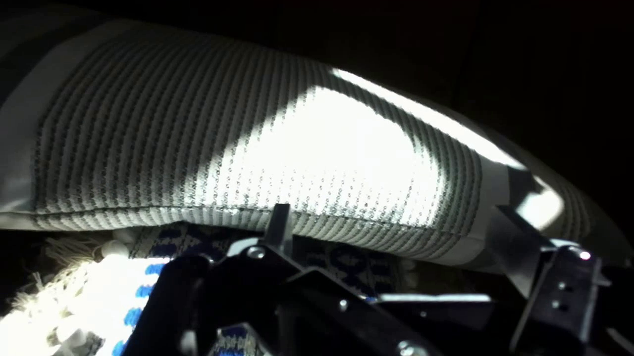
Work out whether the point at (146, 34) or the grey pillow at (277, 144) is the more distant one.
The point at (146, 34) is further.

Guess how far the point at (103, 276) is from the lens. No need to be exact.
27 centimetres, roughly.

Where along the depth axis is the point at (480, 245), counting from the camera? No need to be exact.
28 centimetres.

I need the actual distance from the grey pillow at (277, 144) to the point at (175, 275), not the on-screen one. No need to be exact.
approx 16 centimetres

